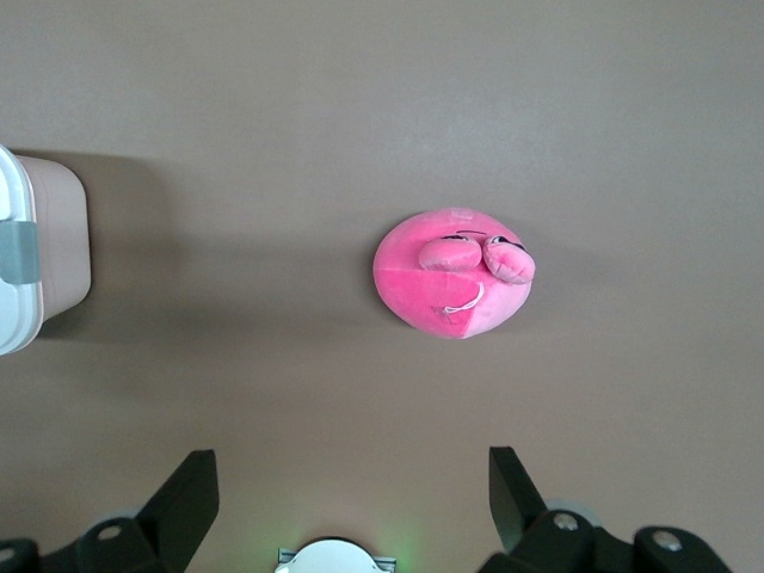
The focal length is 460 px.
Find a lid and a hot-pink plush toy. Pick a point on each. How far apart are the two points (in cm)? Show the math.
Lid: at (19, 253), depth: about 46.4 cm
Hot-pink plush toy: at (455, 271), depth: about 44.9 cm
Difference across the image: about 43.9 cm
Depth difference = 46.4 - 44.9 = 1.5 cm
Straight-line distance = sqrt(difference across the image^2 + depth difference^2) = sqrt(43.9^2 + 1.5^2) = 43.9 cm
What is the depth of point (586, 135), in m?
0.582
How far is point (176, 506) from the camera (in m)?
0.120
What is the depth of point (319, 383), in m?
0.664
